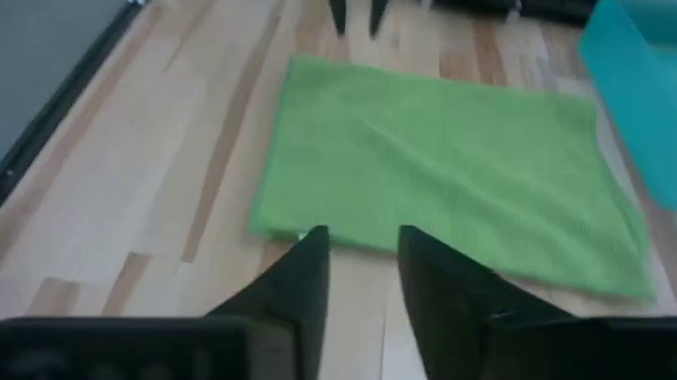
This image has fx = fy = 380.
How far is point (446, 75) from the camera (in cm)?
39.6
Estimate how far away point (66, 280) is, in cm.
24.1
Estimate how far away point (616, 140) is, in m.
0.371
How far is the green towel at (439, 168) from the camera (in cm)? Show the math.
Real span ≈ 31.5 cm
Opposite edges: (272, 139), (631, 203)
Span in pixels = √((631 − 272)² + (203 − 139)²) = 365 px
Depth = focal length × real span / span in pixels = 380 × 31.5 / 365 = 32.8 cm
